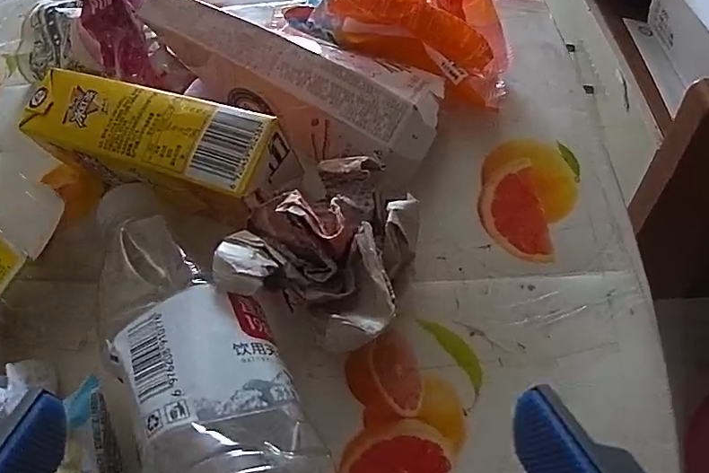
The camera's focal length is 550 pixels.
Which half of the photo should I crop off to remove the yellow drink carton at (152, 135), right or left?
left
Should someone behind the camera, looking the same way, grab the yellow drink carton at (152, 135) with their right or left hand to avoid reaching across their body?
left
